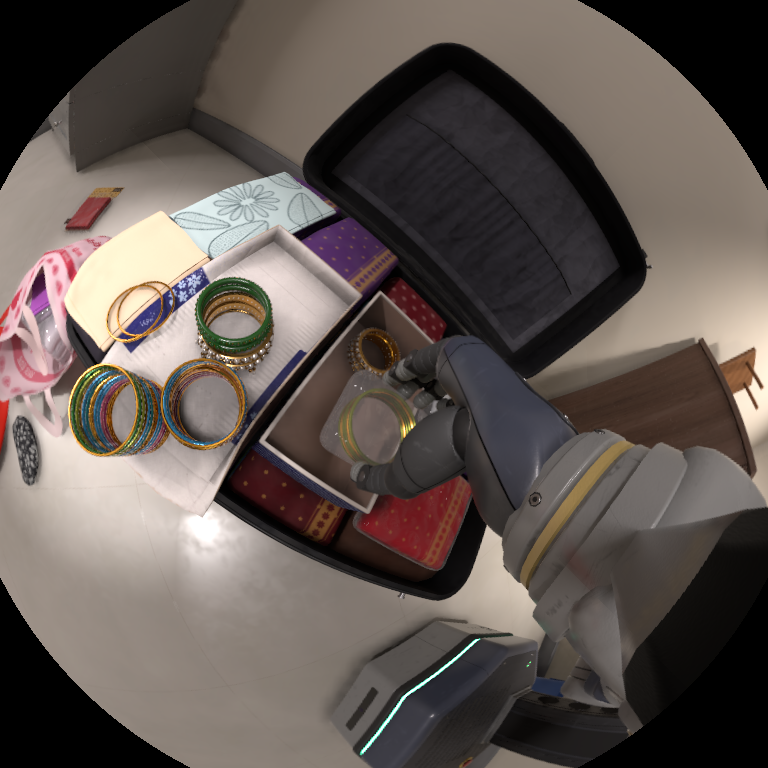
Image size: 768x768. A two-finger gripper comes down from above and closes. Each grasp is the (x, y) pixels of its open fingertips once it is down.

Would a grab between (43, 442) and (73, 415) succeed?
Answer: No

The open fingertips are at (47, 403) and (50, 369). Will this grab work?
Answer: No

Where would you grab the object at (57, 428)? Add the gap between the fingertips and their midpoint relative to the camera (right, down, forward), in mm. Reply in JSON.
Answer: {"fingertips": [[30, 418], [61, 392]], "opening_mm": 90, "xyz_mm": [-538, 34, 144]}

